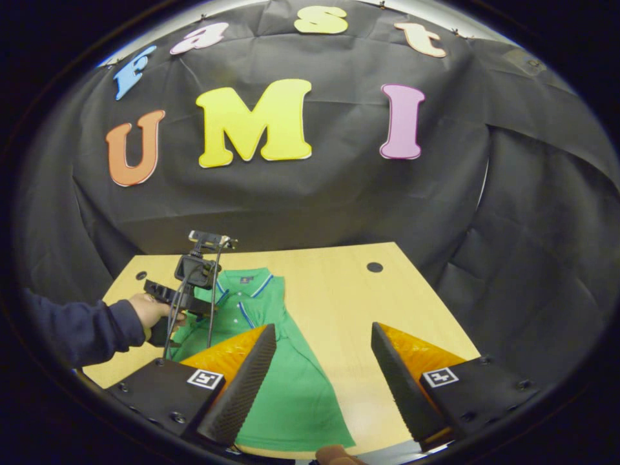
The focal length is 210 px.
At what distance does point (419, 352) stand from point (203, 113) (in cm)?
76.2

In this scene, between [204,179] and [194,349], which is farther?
[204,179]

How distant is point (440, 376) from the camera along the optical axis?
0.180ft

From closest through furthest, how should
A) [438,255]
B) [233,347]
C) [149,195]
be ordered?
[233,347] → [149,195] → [438,255]

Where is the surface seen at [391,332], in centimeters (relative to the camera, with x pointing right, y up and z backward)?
(5.5, -7.7, -11.7)

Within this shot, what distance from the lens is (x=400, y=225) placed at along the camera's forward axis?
74.0 centimetres

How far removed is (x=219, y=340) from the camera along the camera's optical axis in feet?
1.27

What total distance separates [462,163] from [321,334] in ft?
2.75

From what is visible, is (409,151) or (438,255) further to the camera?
(438,255)

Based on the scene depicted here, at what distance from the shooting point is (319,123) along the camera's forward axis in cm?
54.8

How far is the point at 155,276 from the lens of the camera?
57.9cm

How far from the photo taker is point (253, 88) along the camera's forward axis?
1.549 feet

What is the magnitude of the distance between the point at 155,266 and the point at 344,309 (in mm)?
707

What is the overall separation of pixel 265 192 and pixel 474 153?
841 mm

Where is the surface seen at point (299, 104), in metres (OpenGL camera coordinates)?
(-0.038, 0.437, -0.515)

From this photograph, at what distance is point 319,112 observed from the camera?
53.0 centimetres

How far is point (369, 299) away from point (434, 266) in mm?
560

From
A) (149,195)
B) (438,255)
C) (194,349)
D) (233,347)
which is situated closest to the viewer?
(233,347)

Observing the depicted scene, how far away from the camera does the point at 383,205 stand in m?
0.69

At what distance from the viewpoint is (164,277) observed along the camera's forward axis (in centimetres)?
58.2

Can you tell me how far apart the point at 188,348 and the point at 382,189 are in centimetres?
77.0

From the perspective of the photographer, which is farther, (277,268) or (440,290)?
(440,290)

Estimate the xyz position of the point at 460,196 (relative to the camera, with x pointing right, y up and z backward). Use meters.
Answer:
(0.617, 0.175, -0.679)
